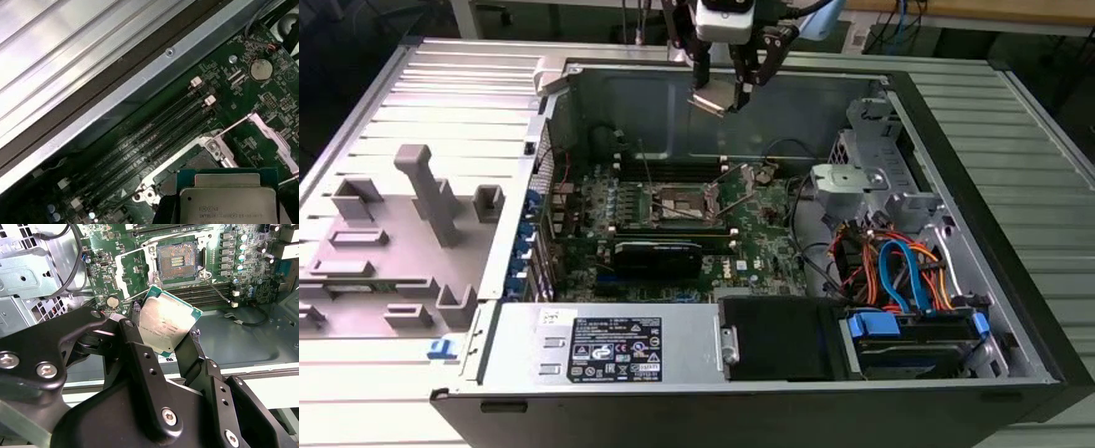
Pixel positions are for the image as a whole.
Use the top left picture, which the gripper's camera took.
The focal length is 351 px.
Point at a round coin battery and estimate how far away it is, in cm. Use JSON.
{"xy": [261, 69], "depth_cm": 31.9}
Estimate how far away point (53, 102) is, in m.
0.363
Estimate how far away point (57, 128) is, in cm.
17.7
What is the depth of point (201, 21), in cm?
18.1
